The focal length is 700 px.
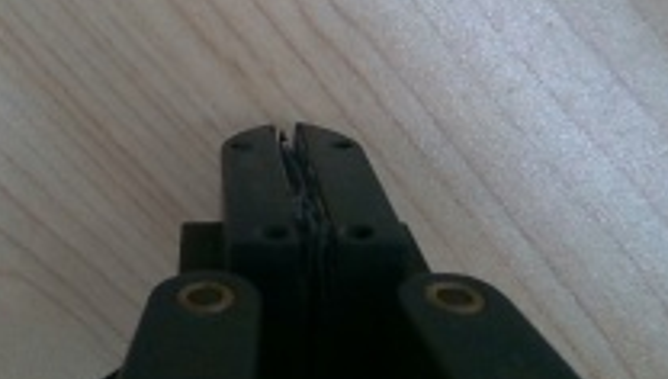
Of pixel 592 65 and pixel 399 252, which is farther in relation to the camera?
pixel 592 65

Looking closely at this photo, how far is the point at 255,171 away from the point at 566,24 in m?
0.058

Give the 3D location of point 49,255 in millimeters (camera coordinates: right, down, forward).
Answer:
(-48, 11, 114)

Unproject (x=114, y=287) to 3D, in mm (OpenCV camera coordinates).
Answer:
(-37, 17, 116)

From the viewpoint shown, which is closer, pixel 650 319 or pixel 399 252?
pixel 399 252

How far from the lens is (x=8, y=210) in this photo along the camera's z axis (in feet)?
0.369

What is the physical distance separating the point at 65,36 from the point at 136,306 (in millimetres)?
47

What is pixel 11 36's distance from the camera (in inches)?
4.24

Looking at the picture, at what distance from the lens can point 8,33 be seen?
0.108 meters

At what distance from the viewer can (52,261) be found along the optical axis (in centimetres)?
11.5

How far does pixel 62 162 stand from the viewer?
0.112 m

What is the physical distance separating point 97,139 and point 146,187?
1.1cm

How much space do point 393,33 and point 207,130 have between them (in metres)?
0.033

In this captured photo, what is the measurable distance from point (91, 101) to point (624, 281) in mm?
91

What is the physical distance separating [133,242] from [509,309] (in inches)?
2.57

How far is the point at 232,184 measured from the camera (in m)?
0.083

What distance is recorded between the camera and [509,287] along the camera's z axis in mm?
120

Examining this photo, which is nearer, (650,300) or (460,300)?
(460,300)

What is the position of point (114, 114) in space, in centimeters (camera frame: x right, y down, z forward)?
(-3.6, -1.2, 11.1)

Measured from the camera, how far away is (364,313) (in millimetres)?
80

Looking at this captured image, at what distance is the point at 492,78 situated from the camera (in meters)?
0.114
